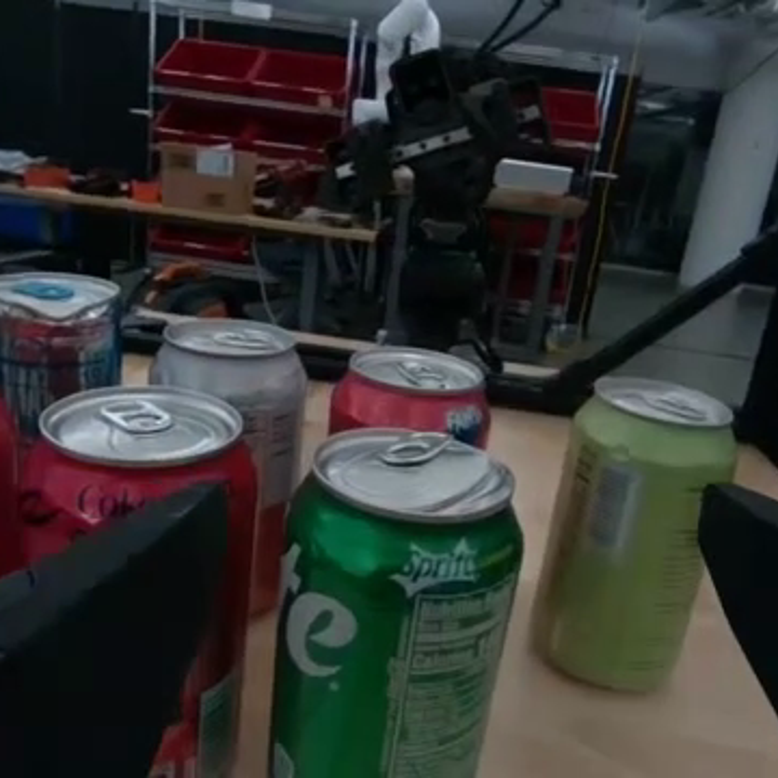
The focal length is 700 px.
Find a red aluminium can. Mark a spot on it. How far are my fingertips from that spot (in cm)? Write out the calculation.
Where the fingertips would meet: at (474, 518), depth ≈ 11.0 cm
Red aluminium can: at (407, 387), depth ≈ 26.5 cm
Ahead = object depth - fingertip depth = 26.5 - 11.0 = 15.5 cm
Right of the fingertips ≈ -1.1 cm
Down from the fingertips ≈ -2.2 cm
Total distance = √(ahead² + right² + down²) = √(15.5² + (-1.1)² + (-2.2)²) = 15.7 cm
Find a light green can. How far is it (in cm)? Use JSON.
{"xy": [651, 444], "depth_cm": 27.4}
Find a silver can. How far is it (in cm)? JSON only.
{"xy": [227, 357], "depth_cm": 27.5}
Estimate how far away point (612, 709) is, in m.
0.29
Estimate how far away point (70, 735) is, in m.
0.07
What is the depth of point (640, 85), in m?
4.12
